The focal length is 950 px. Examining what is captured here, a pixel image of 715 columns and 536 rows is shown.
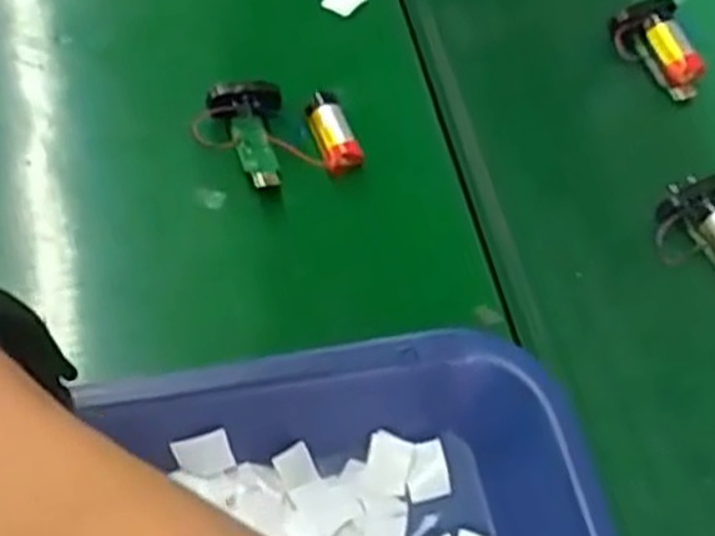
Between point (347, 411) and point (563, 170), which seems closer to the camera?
point (347, 411)

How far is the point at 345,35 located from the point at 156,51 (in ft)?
0.302

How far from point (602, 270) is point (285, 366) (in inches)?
6.02

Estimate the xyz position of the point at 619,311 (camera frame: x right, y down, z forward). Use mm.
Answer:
(107, 18, 402)

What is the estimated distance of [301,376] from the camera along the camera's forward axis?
13.35 inches

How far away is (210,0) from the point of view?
0.461 m

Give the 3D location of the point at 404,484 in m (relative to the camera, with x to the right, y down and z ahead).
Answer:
(0.017, 0.078, 0.352)

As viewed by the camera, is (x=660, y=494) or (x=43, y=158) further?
(x=43, y=158)

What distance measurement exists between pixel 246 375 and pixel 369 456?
57mm

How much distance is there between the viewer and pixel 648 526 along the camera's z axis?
1.157 feet

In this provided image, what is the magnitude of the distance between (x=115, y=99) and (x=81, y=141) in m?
0.026

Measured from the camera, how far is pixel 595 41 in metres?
0.488

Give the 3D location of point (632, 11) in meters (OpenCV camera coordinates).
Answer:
(0.132, -0.124, 0.465)

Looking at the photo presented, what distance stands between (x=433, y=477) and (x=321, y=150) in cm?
14.8

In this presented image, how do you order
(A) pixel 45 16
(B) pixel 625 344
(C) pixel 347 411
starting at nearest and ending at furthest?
(C) pixel 347 411 → (B) pixel 625 344 → (A) pixel 45 16

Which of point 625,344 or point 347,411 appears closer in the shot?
point 347,411

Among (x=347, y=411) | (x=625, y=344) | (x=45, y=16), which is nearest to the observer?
(x=347, y=411)

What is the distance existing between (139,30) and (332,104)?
10.6 cm

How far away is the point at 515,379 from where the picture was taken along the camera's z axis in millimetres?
341

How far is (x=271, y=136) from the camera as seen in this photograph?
16.29 inches

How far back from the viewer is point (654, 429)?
14.70 inches

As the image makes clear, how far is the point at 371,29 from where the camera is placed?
1.516 feet

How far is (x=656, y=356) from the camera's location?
39.2 centimetres
